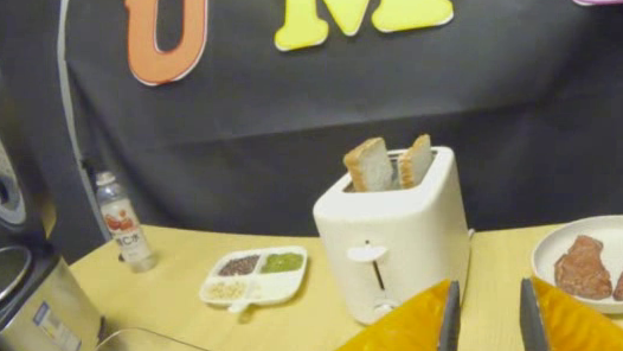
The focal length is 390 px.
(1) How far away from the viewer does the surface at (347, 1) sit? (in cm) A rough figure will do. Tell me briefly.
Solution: 67 centimeters or so.
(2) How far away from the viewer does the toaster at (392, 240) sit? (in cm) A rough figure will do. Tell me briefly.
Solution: 33 centimeters or so.
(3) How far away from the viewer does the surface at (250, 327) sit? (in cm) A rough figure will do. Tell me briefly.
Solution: 44 centimeters or so.
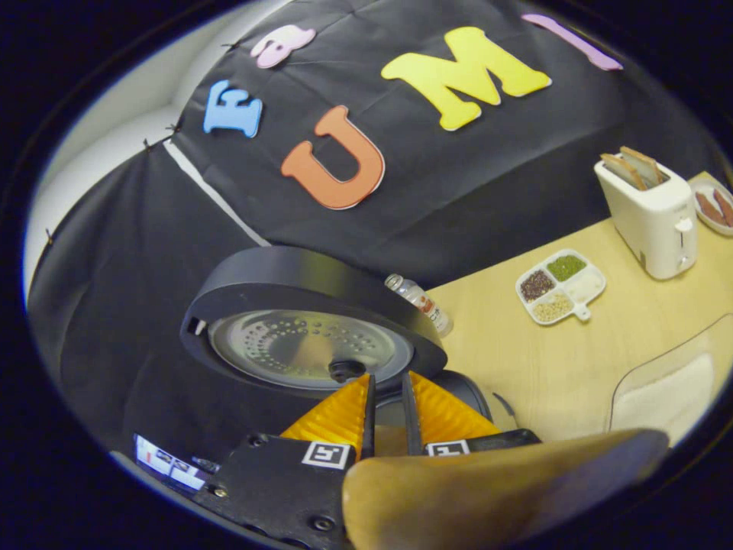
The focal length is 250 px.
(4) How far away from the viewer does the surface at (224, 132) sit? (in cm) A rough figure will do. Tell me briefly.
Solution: 61 centimeters or so.
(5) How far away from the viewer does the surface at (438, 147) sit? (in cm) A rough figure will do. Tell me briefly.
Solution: 52 centimeters or so.
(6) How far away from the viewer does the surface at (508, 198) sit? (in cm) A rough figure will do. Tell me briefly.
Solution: 53 centimeters or so.
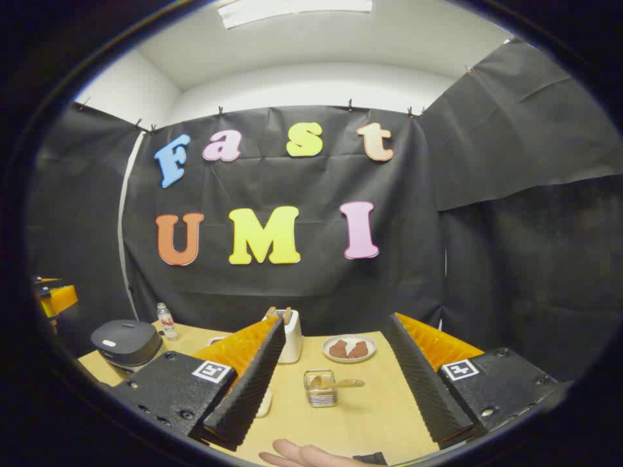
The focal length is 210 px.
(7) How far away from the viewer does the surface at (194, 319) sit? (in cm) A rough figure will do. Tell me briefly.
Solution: 90 centimeters or so.
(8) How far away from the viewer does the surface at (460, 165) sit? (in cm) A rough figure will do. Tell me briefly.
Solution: 78 centimeters or so.
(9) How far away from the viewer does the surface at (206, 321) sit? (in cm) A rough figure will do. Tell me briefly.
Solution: 91 centimeters or so.
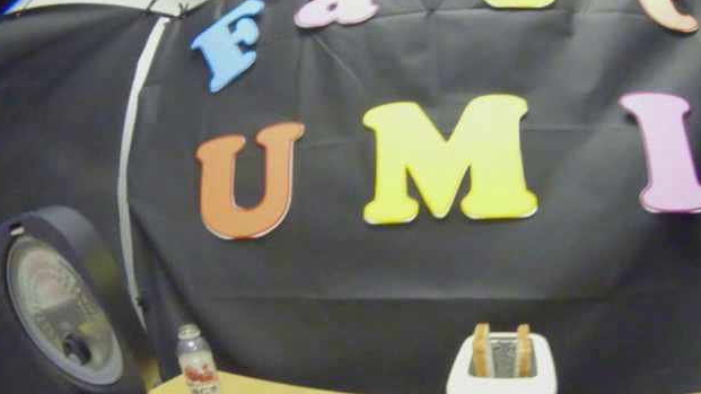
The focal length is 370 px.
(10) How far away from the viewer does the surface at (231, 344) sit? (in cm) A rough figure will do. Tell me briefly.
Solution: 78 centimeters or so.
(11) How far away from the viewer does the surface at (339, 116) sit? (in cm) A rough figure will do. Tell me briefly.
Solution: 84 centimeters or so.
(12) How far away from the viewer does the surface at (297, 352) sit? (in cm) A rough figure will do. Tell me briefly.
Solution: 75 centimeters or so.
